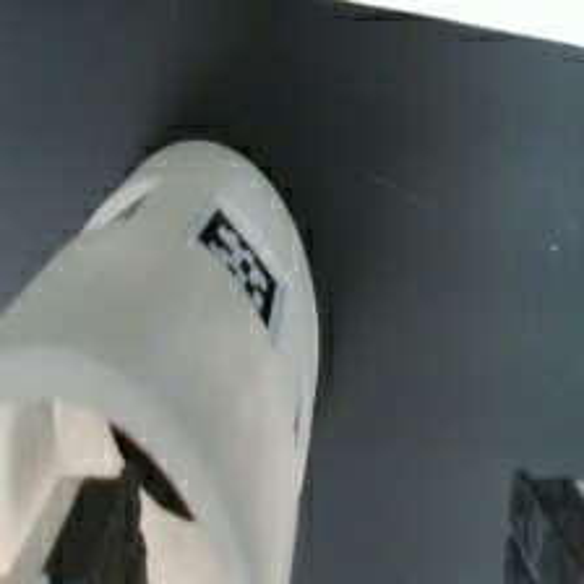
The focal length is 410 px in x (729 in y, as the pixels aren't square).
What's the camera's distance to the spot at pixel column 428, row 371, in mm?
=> about 162 mm
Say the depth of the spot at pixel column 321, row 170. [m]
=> about 0.153 m
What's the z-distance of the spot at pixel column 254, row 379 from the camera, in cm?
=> about 8.2 cm
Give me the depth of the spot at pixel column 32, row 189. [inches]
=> about 6.0 in
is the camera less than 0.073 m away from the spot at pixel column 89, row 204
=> no
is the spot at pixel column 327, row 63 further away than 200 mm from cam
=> no
